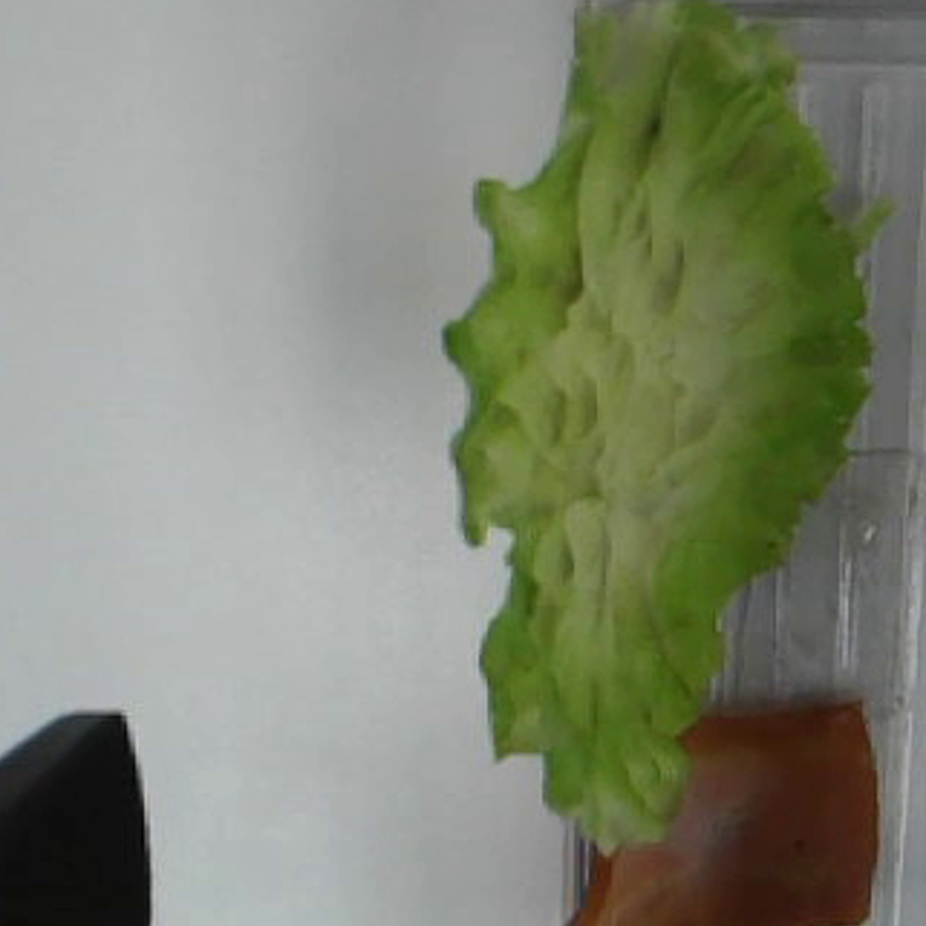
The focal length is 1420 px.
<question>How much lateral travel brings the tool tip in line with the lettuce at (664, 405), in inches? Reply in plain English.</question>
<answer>From here, 0.4 in to the right.</answer>
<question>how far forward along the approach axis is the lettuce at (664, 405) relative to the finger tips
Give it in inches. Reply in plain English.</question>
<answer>3.8 in forward.</answer>
